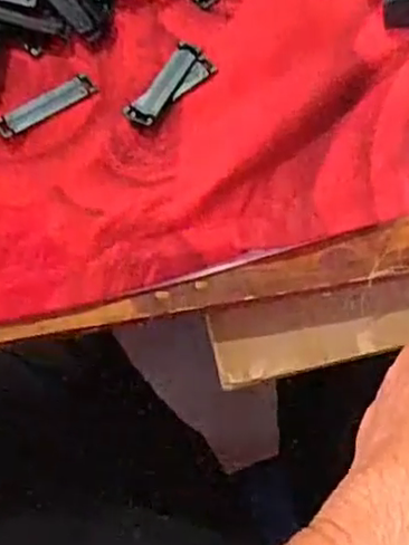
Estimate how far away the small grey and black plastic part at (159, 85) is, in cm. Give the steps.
Edges: (197, 47), (133, 123)
Real span ≈ 4.4 cm
Span in the image = sqrt((197 - 133)^2 + (123 - 47)^2) = 99 px
Focal length ≈ 730 px
Depth = focal length * real span / span in the image = 730 * 4.4 / 99 = 32.4 cm
